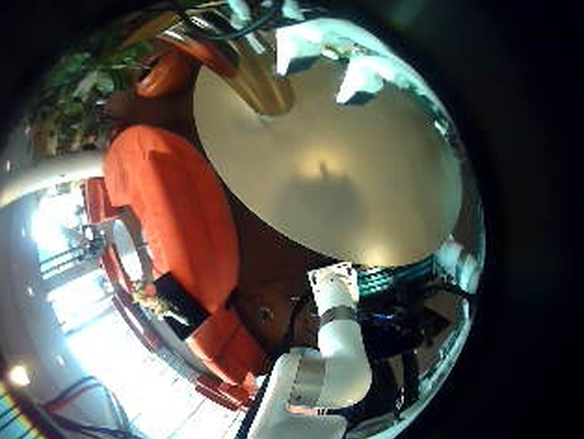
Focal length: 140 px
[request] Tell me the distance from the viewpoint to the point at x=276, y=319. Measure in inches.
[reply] 47.4 in
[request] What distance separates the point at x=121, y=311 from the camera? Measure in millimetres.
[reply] 1185 mm
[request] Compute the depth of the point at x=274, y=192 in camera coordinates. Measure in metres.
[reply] 0.321 m
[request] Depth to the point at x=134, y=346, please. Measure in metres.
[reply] 0.945 m
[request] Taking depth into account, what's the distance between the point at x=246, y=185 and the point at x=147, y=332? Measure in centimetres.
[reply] 499.8 cm
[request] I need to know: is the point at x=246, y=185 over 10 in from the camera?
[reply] Yes
